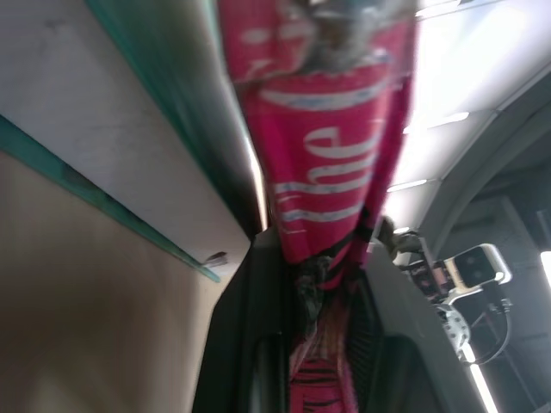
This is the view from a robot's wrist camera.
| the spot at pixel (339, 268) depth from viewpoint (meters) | 0.066 |
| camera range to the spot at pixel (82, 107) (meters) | 0.062 |
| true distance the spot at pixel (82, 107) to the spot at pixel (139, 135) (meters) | 0.011 |
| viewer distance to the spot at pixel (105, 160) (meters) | 0.073 |
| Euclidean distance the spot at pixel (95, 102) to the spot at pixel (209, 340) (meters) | 0.048 |
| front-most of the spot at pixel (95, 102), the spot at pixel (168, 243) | spot at pixel (95, 102) |
